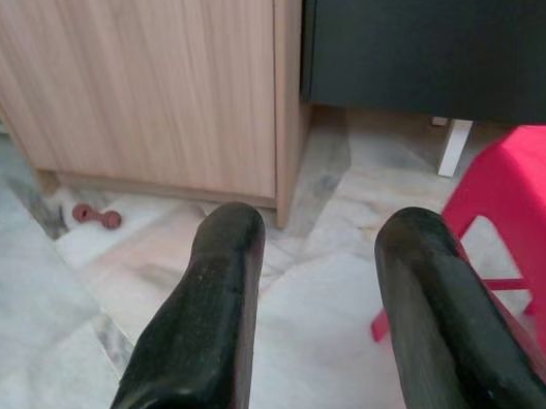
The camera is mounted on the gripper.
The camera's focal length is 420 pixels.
Work out how far point (172, 245) is from the camera's viewpoint. Roughly 90.9 cm from the viewpoint.
How far is point (168, 248) from where the picture was taken? Depth: 90.2 cm.
Could you work out the distance between point (168, 248) and point (48, 17)? Around 46.9 cm.
By what amount is point (305, 68) deeper than point (255, 246)? I'd say 76.0 cm.
Which of point (407, 225) and point (188, 34) is at the greater distance from the camera? It would be point (188, 34).
